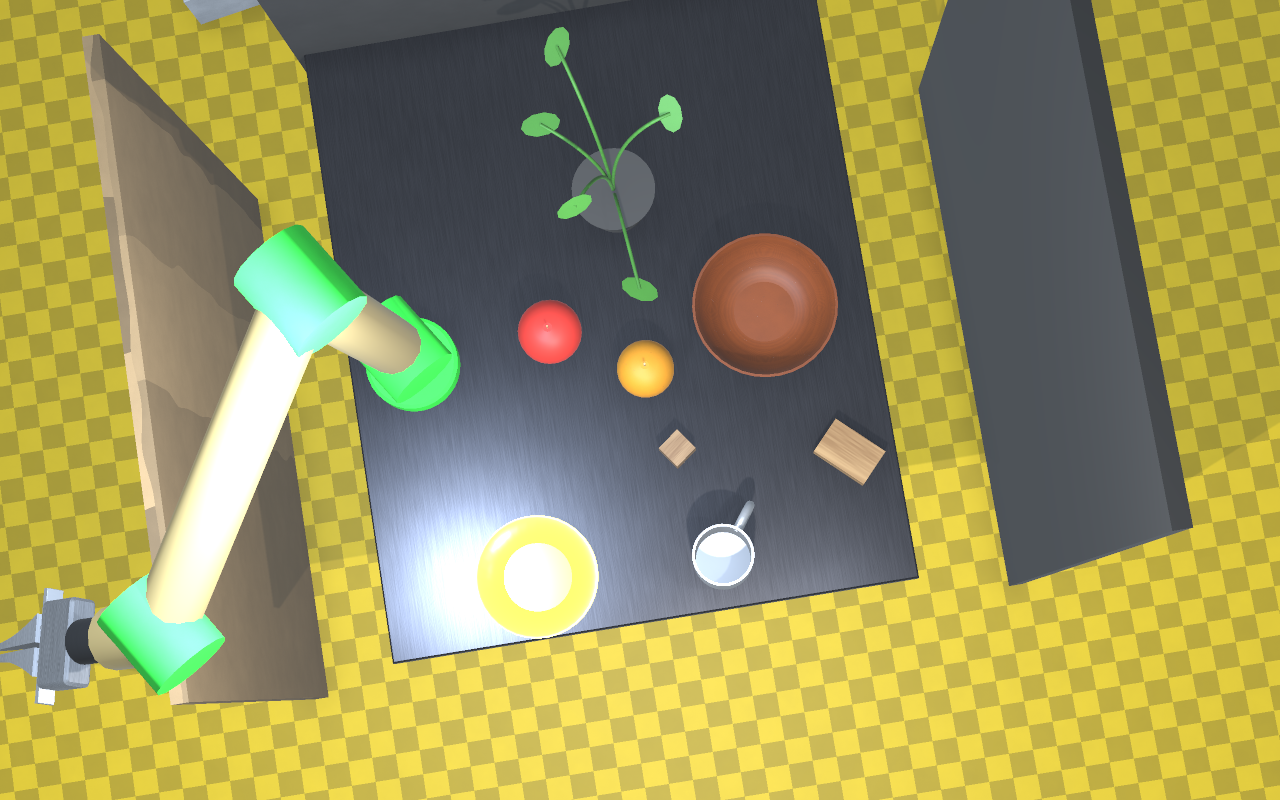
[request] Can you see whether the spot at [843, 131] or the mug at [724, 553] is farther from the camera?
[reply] The spot at [843, 131].
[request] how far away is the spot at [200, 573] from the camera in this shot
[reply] ~2.09 m.
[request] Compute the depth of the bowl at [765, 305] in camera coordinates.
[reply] ~2.64 m.
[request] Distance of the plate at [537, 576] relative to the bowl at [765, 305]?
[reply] ~0.41 m.
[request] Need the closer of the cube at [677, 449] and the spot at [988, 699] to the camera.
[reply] The cube at [677, 449].
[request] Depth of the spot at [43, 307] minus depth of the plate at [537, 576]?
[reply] ~0.83 m.
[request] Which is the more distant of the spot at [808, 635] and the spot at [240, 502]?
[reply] The spot at [808, 635].
